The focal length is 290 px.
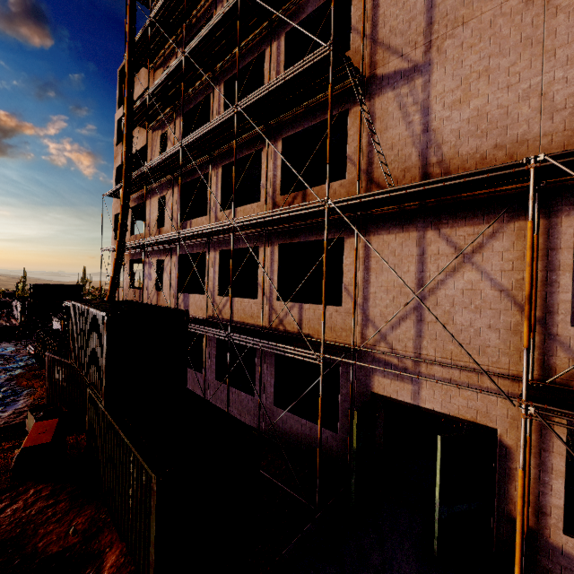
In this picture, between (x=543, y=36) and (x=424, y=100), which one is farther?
(x=424, y=100)

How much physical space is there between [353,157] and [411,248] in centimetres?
343

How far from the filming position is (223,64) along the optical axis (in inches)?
523

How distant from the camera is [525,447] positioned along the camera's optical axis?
15.1 ft

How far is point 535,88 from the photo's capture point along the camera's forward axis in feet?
19.4

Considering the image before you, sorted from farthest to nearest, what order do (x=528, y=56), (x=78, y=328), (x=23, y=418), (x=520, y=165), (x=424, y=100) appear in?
1. (x=23, y=418)
2. (x=78, y=328)
3. (x=424, y=100)
4. (x=528, y=56)
5. (x=520, y=165)

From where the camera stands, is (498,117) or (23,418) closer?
(498,117)

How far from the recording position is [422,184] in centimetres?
590

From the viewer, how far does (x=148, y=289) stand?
761 inches

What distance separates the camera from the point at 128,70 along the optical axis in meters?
15.8

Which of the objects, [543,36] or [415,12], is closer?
[543,36]

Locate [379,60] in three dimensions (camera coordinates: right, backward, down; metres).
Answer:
(2.67, -8.27, -6.52)

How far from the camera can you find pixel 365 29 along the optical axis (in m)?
8.59

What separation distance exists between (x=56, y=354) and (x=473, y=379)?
16560 millimetres

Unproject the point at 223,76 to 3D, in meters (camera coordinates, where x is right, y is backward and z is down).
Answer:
(-3.01, -13.66, -10.01)

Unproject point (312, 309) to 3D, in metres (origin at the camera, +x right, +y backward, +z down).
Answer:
(0.87, -9.78, 0.78)

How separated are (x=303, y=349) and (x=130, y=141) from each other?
1554cm

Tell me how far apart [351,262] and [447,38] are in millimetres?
5979

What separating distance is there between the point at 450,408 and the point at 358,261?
445 cm

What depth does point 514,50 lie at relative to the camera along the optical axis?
6.16 metres

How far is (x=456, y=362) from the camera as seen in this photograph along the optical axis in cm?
680

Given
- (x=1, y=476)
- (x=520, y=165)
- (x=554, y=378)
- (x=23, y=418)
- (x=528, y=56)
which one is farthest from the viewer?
(x=23, y=418)

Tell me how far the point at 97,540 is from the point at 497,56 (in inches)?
567
